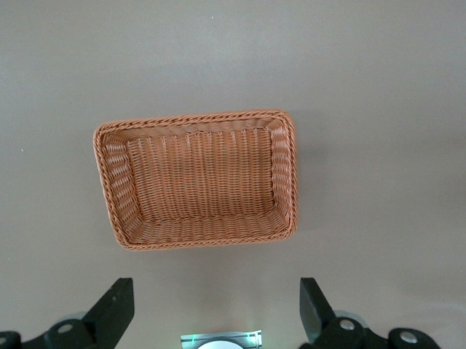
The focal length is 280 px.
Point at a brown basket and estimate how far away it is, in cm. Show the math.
Location: (193, 120)
Edges: (102, 187), (296, 173)
Size in pixels = sqrt((296 - 102)^2 + (187 - 173)^2) = 195 px
True size ≈ 33.9 cm
Distance from the camera = focal length * true size / size in pixels = 280 * 33.9 / 195 = 48.7 cm
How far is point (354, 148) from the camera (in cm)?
54.1
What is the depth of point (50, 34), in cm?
47.8
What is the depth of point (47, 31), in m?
0.477
